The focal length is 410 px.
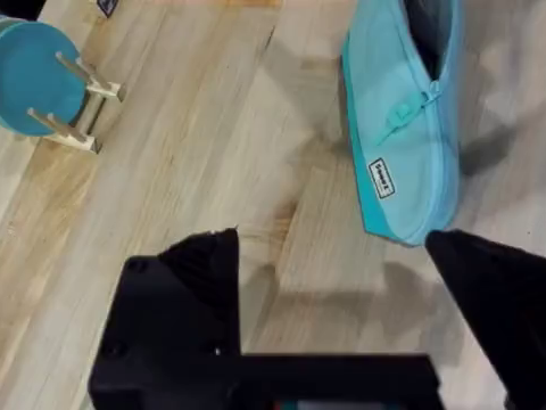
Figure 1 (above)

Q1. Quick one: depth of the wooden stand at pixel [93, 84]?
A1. Judging by eye, the wooden stand at pixel [93, 84] is 0.456 meters from the camera.

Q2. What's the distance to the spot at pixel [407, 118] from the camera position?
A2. Judging by eye, the spot at pixel [407, 118] is 0.326 meters from the camera.

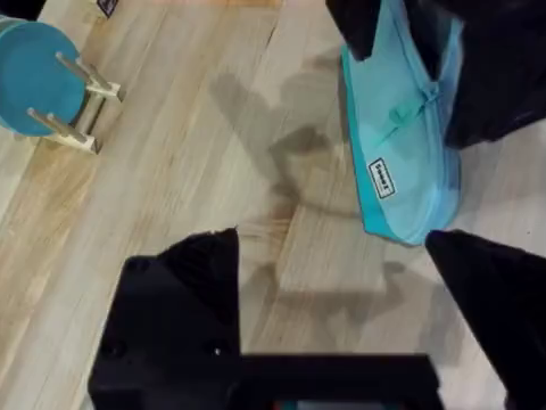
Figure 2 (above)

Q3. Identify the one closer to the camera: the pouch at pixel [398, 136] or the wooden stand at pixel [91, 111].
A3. Depth-wise, of the pouch at pixel [398, 136] and the wooden stand at pixel [91, 111], the nearer is the pouch.

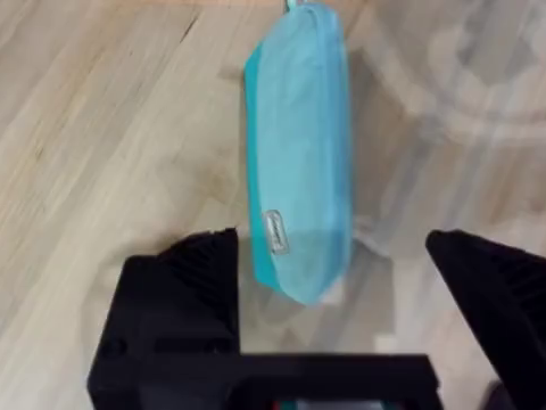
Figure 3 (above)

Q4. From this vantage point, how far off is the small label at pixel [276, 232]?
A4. The estimated depth of the small label at pixel [276, 232] from the camera is 0.315 meters.

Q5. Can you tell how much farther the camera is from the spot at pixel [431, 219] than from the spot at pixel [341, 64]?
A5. Compared with the spot at pixel [341, 64], the spot at pixel [431, 219] is farther from the lens by 0.081 meters.

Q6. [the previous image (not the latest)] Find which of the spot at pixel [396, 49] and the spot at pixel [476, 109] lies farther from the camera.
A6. Comparing the spot at pixel [396, 49] with the spot at pixel [476, 109], the object at greater depth is the spot at pixel [396, 49].

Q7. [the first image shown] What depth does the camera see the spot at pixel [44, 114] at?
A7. Relative to the camera, the spot at pixel [44, 114] sits at a depth of 0.430 meters.

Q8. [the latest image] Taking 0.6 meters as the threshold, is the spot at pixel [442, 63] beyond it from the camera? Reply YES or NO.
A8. NO.

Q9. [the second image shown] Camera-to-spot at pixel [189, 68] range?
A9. The spot at pixel [189, 68] has a depth from the camera of 0.469 meters.

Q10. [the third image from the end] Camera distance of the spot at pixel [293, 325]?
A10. The scene depth at the spot at pixel [293, 325] is 0.381 meters.

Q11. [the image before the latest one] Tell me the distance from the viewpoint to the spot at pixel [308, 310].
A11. Judging by eye, the spot at pixel [308, 310] is 0.383 meters from the camera.

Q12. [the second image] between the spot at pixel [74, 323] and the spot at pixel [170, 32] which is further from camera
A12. Of the spot at pixel [74, 323] and the spot at pixel [170, 32], the one with the larger depth is the spot at pixel [170, 32].

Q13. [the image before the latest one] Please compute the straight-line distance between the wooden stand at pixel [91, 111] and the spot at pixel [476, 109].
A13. The actual distance between the wooden stand at pixel [91, 111] and the spot at pixel [476, 109] is close to 0.402 meters.

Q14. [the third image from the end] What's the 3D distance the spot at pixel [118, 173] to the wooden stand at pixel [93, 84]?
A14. The Euclidean distance from the spot at pixel [118, 173] to the wooden stand at pixel [93, 84] measures 0.106 meters.

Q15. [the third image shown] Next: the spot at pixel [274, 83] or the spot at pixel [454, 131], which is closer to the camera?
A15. Between the spot at pixel [274, 83] and the spot at pixel [454, 131], the one that comes first in depth is the spot at pixel [274, 83].

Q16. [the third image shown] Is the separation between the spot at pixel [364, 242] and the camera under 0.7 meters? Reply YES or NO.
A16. YES.

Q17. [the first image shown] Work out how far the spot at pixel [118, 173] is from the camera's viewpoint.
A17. The range from the camera to the spot at pixel [118, 173] is 0.448 meters.

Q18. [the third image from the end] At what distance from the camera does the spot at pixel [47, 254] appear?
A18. Measured from the camera, the spot at pixel [47, 254] is 0.435 meters away.

